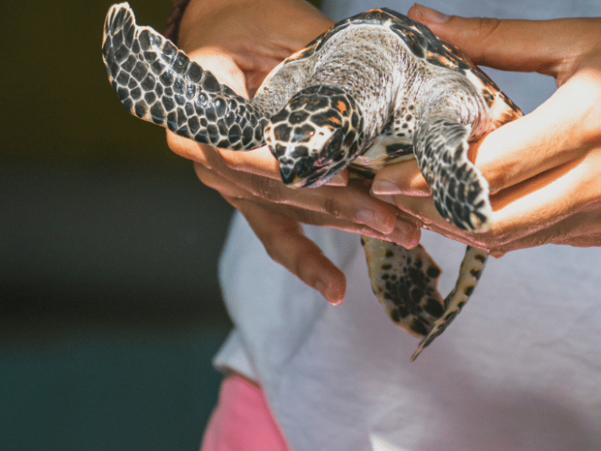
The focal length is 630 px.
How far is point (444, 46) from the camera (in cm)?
23.9
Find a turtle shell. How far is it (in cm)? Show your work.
Location: (418, 48)
Endpoints: (338, 23), (517, 107)
Apparent span = √((517 − 338)² + (107 − 23)²) = 198 px
Real span ≈ 7.5 cm
Depth = focal length × real span ÷ apparent span = 630 × 7.5 ÷ 198 = 23.9 cm
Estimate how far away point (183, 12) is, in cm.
28.8
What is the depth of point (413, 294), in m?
0.287
